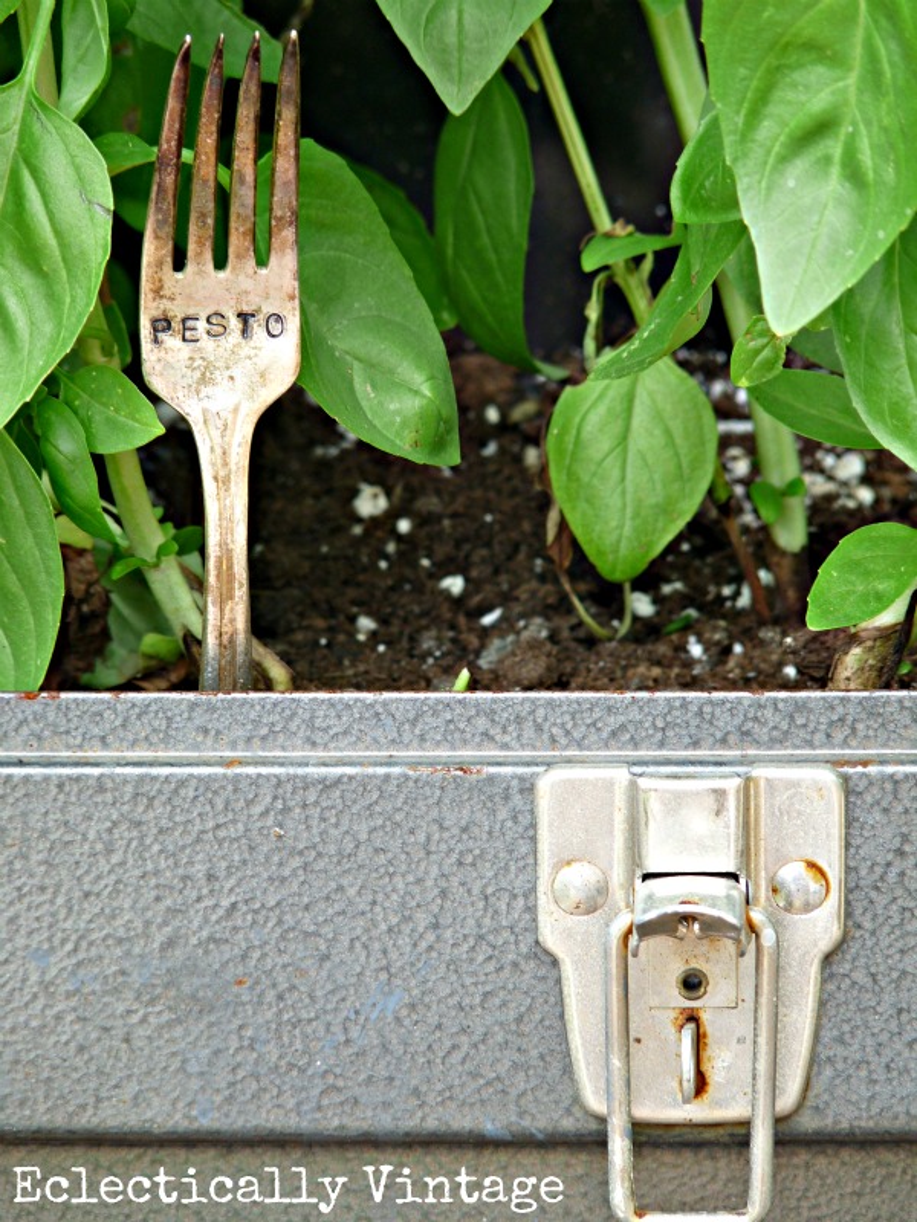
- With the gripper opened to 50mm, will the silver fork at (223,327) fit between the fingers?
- Yep
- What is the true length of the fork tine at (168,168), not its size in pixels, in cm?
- 3.8cm
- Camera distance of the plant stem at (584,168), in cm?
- 38.4cm
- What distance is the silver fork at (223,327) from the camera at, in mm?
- 307mm
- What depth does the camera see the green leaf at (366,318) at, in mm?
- 320mm
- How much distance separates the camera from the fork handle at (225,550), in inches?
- 12.1in
